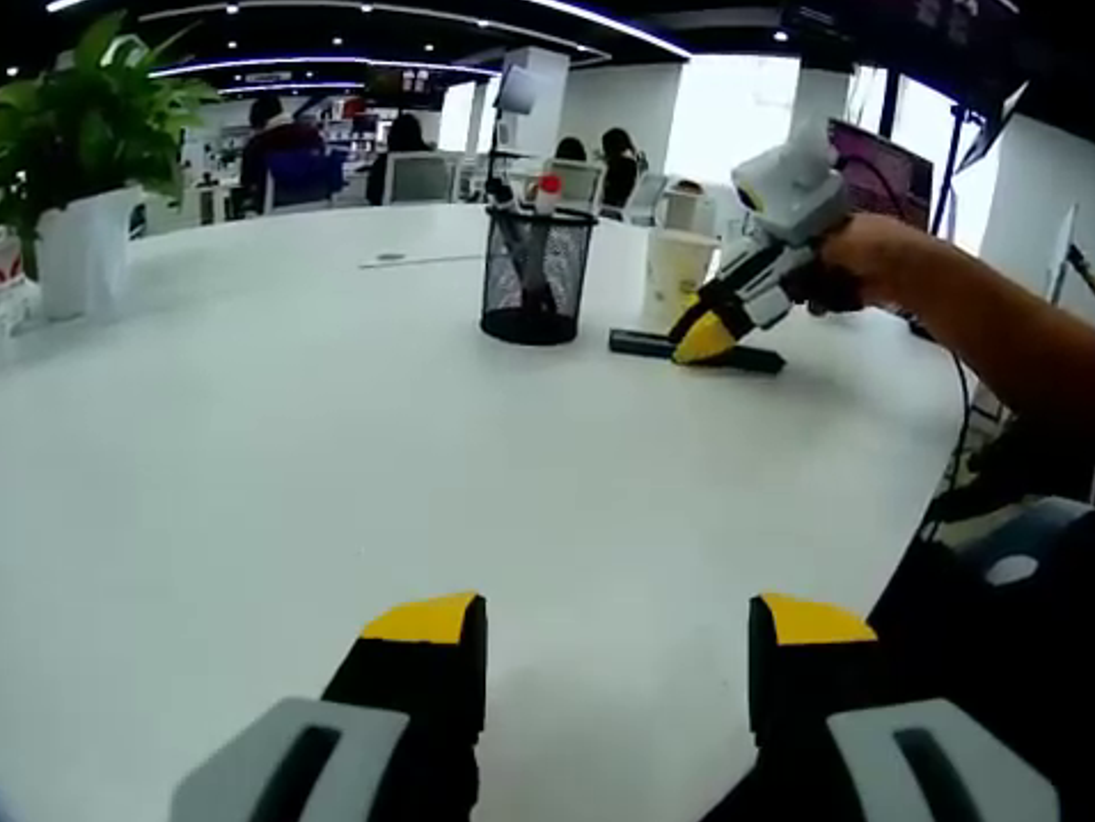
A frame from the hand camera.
estimated width of the pen holder = 74 mm
